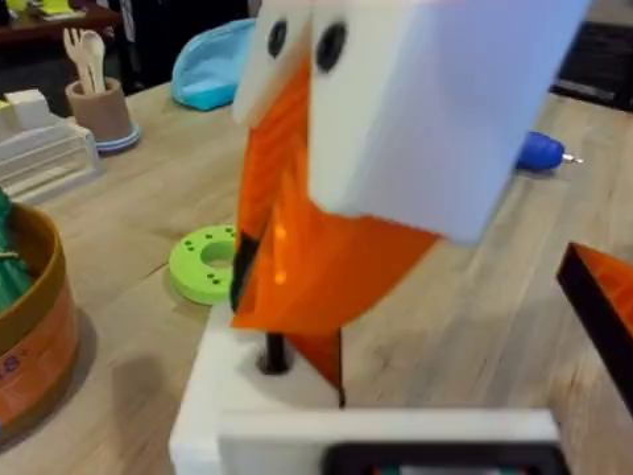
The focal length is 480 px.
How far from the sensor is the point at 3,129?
1.561 feet

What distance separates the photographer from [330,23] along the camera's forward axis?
11.1 cm

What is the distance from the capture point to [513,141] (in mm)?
94

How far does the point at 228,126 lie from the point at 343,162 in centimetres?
59.1

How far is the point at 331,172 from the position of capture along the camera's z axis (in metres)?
0.096

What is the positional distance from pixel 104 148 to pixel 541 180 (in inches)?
20.69

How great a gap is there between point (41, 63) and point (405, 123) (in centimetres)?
276.2

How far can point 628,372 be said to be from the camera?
4.03 inches

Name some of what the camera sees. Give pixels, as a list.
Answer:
- dark pin [273, 355]
- holder [219, 399]

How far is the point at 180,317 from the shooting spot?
0.378 metres

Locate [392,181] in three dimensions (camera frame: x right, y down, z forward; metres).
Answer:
(0.015, -0.011, 0.092)

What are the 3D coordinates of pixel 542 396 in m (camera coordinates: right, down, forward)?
(0.163, 0.114, 0.337)

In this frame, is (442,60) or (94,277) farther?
(94,277)

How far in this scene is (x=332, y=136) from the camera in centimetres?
9.9

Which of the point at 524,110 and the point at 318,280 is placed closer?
the point at 524,110

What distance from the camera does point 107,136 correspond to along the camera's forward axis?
56.4cm

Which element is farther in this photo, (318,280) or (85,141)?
(85,141)
